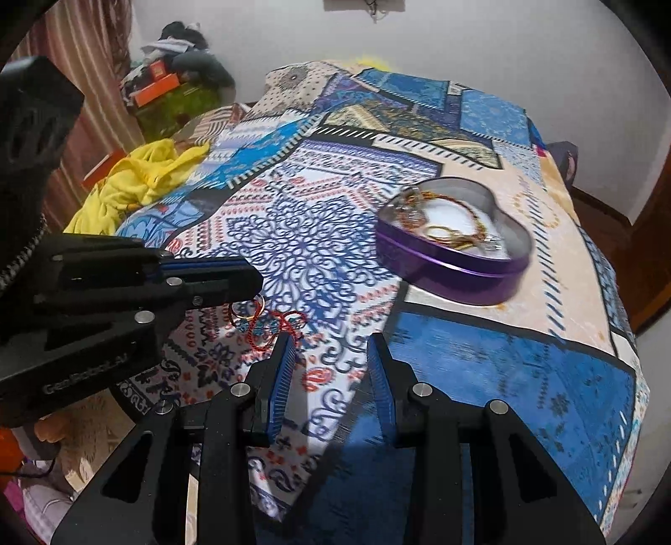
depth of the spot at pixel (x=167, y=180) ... 0.465m
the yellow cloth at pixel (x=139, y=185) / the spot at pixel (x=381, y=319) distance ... 0.646m
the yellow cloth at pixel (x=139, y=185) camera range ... 0.482m
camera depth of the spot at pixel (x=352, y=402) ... 0.114m
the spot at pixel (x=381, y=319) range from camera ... 0.143m
